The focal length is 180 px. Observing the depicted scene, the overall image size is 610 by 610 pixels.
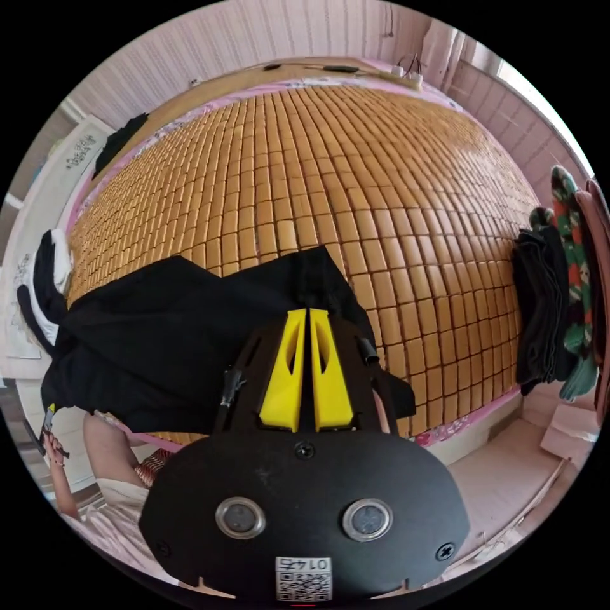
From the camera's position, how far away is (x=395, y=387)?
0.134 meters

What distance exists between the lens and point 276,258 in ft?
0.513

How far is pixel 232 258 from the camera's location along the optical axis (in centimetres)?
16.3

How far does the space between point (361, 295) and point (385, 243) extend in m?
0.057

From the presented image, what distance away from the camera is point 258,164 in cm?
17.9

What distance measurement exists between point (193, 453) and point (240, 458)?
0.016 m

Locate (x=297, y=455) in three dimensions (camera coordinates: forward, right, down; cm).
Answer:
(4.3, -0.3, 4.3)

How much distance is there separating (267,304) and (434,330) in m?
0.153

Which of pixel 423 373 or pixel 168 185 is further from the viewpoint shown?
pixel 168 185

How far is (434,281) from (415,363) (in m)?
0.079

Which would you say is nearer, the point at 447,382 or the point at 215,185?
the point at 447,382

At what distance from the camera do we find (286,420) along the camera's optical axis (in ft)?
0.187

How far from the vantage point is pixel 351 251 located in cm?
15.3

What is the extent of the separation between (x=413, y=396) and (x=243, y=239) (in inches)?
8.69

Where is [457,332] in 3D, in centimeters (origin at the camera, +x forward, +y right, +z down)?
(13.6, 14.6, 2.1)

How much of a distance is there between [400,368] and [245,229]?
0.199 metres

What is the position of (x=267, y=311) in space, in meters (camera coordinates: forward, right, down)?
(0.151, -0.034, 0.001)

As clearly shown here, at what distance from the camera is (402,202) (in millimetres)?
156

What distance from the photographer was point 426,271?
0.477 ft

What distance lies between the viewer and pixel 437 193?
154mm
